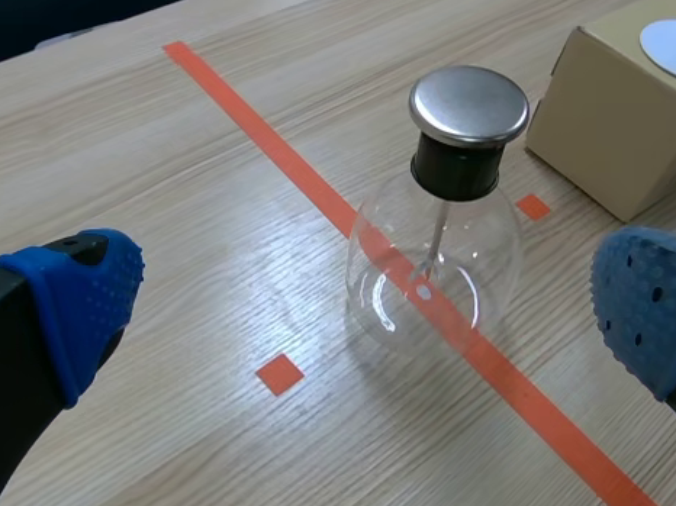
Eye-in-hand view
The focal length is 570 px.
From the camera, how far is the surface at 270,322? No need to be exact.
The camera is 34 centimeters from the surface at 270,322.
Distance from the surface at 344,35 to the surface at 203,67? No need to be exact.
Roughly 13 centimeters in a straight line.
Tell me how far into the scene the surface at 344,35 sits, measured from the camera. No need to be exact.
About 52 centimeters from the camera.
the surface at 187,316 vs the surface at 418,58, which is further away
the surface at 418,58
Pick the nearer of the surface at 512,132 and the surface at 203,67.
The surface at 512,132 is the nearer one.
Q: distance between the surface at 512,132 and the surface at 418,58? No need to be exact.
Close to 31 centimeters.
